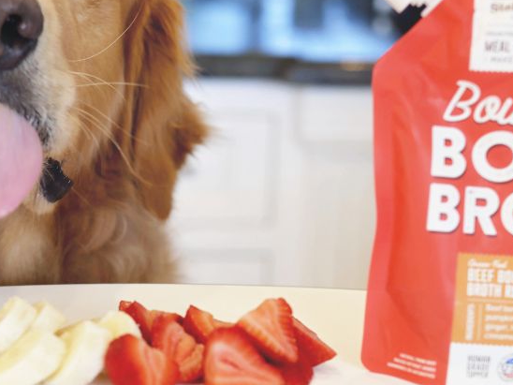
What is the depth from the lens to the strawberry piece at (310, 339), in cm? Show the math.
Edges: (292, 320), (333, 358)
True size across the view ≈ 4.2 cm
Apparent size = √((333 − 292)² + (358 − 320)²) = 56 px
Focal length ≈ 830 px
Distance from the camera = focal length × true size ÷ apparent size = 830 × 4.2 ÷ 56 = 62.2 cm
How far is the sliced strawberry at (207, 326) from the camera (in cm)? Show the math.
Edges: (188, 306), (230, 326)
True size across the view ≈ 3.7 cm
Apparent size = √((230 − 188)² + (326 − 306)²) = 47 px
Distance from the camera = focal length × true size ÷ apparent size = 830 × 3.7 ÷ 47 = 65.3 cm
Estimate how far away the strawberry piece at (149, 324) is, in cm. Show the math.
Edges: (119, 303), (180, 323)
True size across the view ≈ 5.1 cm
Apparent size = √((180 − 119)² + (323 − 303)²) = 64 px
Distance from the camera = focal length × true size ÷ apparent size = 830 × 5.1 ÷ 64 = 66.1 cm
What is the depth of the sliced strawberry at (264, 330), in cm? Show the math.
Edges: (251, 310), (297, 360)
True size across the view ≈ 5.1 cm
Apparent size = √((297 − 251)² + (360 − 310)²) = 68 px
Distance from the camera = focal length × true size ÷ apparent size = 830 × 5.1 ÷ 68 = 62.2 cm
